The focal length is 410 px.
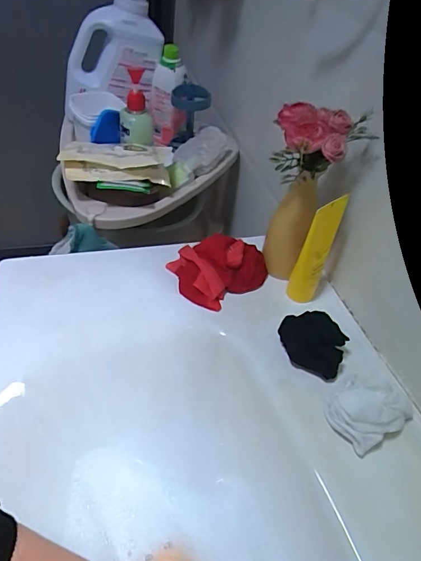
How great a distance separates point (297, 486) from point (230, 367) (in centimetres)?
14.9

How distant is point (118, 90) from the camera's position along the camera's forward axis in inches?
33.15

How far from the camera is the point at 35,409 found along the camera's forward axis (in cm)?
45.3

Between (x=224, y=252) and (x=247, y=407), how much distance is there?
0.209 metres

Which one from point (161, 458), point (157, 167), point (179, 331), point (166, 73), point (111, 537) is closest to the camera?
point (111, 537)

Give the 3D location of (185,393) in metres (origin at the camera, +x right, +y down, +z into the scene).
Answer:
(-0.031, 0.139, 0.507)

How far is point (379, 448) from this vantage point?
1.448 ft

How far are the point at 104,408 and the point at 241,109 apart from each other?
2.311 ft

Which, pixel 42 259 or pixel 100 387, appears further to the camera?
pixel 42 259

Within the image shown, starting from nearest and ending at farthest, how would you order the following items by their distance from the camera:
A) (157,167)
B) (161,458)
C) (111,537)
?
(111,537) → (161,458) → (157,167)

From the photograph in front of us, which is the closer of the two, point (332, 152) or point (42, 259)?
point (332, 152)

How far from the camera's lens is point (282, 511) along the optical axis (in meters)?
0.447

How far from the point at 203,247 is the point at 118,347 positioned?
0.557 ft

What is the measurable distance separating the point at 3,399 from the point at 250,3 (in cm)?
77.4

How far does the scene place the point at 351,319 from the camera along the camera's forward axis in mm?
553

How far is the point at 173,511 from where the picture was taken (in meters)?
0.459

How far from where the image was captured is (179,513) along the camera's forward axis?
45.8 cm

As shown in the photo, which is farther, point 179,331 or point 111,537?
point 179,331

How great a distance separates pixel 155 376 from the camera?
0.510 meters

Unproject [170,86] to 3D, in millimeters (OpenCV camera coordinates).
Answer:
(-80, -385, 819)

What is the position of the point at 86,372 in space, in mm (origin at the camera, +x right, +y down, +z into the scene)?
(-147, 109, 487)

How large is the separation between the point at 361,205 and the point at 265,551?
415 mm

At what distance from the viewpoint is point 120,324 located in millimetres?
523
